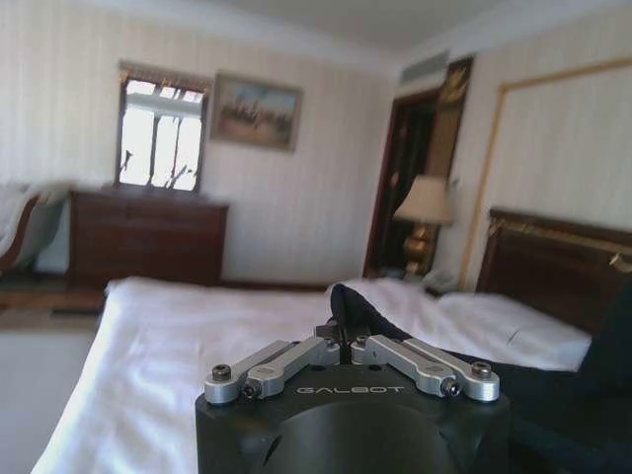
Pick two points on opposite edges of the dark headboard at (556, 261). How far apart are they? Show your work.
Physical size ≈ 48.8 cm
Opposite edges: (548, 313), (564, 221)
Size in the image = √((564 - 548)² + (313 - 221)²) = 93 px
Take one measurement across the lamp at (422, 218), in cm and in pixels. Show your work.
Physical size ≈ 59.7 cm
Opposite edges: (405, 253), (442, 179)
Size in the image = √((442 - 405)² + (253 - 179)²) = 83 px
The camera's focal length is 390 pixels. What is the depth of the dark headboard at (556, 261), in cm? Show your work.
Depth = focal length · physical size / size in the image = 390 · 48.8 / 93 = 204.6 cm
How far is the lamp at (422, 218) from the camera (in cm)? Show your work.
Depth = focal length · physical size / size in the image = 390 · 59.7 / 83 = 280.5 cm
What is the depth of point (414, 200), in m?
2.784
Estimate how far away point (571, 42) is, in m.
2.110
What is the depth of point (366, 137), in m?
3.964
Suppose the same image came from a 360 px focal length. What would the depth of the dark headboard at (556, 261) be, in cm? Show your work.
Depth = focal length · physical size / size in the image = 360 · 48.8 / 93 = 188.9 cm
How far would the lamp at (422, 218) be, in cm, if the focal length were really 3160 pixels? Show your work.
Depth = focal length · physical size / size in the image = 3160 · 59.7 / 83 = 2272.9 cm
